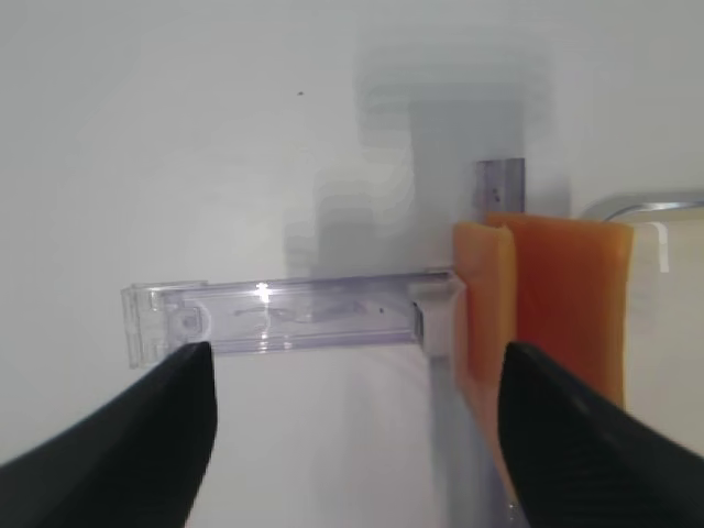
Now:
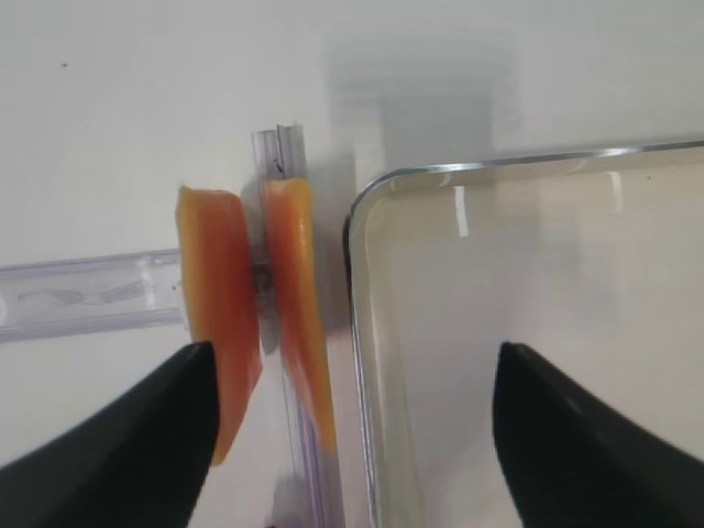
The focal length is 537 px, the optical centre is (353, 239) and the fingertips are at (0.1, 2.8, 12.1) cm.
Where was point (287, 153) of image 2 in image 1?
[507, 183]
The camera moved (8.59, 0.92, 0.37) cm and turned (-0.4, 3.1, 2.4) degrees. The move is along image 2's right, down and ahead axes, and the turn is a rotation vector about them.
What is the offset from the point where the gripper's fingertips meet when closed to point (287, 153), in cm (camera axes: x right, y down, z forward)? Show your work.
Match in image 1: (507, 183)
Lens distortion: small
Without the rotation = (507, 183) rotated by (0.4, -3.1, -2.4) degrees = (474, 174)
Shift in x = 474 - 287 = 187 px
Pixels from centre = 474 - 353 = 121 px
Depth = (focal length * move right - pixels from centre * move ahead) / shift = (537 * 8.59 - 121 * 0.37) / 187 = (4612.83 - 44.77) / 187 = 4568.06 / 187 = 24.4 cm
Right of the camera = (x - centre x) * depth / focal length = (287 - 353) * 24.4 / 537 = -3.0 cm
Down from the camera = (y - centre y) * depth / focal length = (153 - 239) * 24.4 / 537 = -3.9 cm
From the fingertips = (right, down, depth) - fingertips = (-3.0, -3.9, 24.4) - (0.1, 2.8, 12.1) = (-3.1, -6.7, 12.3) cm
Between the fingers? no
